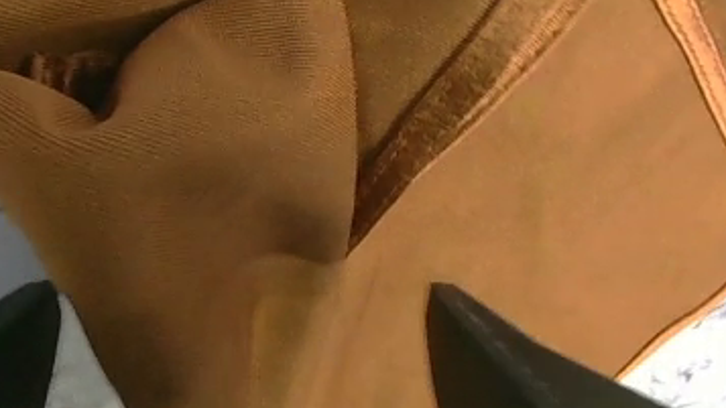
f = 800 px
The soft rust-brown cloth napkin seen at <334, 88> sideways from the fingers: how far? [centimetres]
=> 1.7 centimetres to the right
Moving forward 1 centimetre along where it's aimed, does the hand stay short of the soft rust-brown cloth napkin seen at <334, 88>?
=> yep
